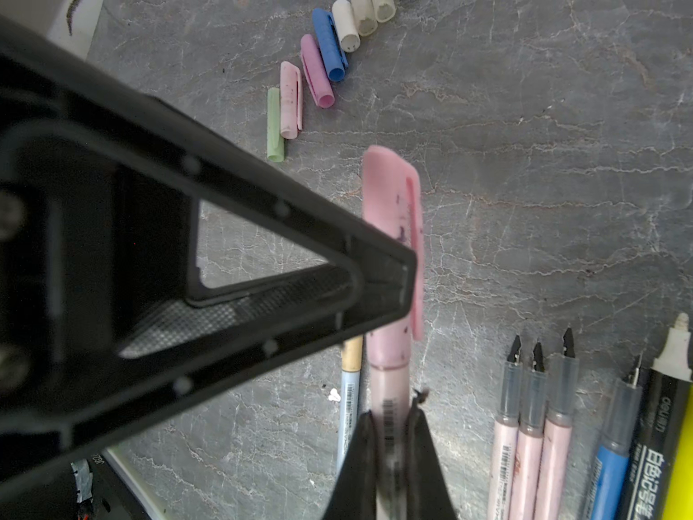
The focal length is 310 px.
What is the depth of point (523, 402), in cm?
16.1
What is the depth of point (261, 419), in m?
0.238
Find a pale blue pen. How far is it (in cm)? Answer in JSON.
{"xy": [347, 409], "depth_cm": 19.7}
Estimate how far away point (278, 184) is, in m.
0.054
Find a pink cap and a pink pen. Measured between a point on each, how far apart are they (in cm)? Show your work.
Pink cap: at (311, 55), depth ≈ 23.9 cm
Pink pen: at (392, 183), depth ≈ 8.5 cm
Gap in the image plane ≈ 14.1 cm
Depth gap = 23.9 - 8.5 = 15.4 cm
Straight-line distance = √(gap in the image plane² + depth gap²) = √(14.1² + 15.4²) = 20.9 cm
